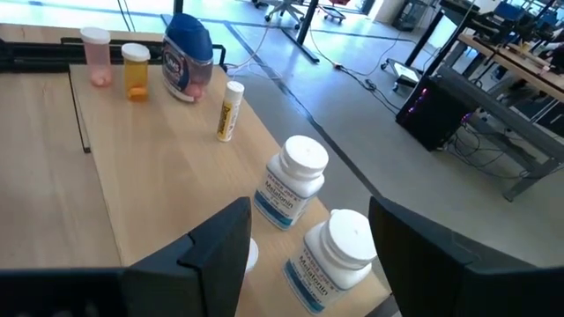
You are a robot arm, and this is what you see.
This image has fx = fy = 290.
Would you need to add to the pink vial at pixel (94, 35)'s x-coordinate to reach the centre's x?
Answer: yes
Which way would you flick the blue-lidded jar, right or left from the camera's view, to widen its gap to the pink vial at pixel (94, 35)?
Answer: right
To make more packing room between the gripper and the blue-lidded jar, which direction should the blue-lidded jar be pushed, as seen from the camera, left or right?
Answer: left
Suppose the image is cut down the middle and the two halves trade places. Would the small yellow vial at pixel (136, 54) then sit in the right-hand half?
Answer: yes
